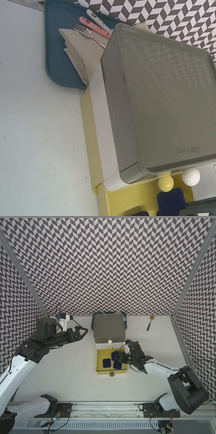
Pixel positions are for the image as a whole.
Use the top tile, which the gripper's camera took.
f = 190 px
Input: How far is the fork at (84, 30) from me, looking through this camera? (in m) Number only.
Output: 0.513
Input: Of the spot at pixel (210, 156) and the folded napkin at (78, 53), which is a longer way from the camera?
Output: folded napkin at (78, 53)
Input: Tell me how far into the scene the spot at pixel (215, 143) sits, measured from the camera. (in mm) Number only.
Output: 274
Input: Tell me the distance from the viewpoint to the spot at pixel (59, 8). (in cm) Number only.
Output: 52.4
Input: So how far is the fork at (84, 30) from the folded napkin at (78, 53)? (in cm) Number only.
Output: 7.6
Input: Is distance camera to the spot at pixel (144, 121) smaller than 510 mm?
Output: Yes
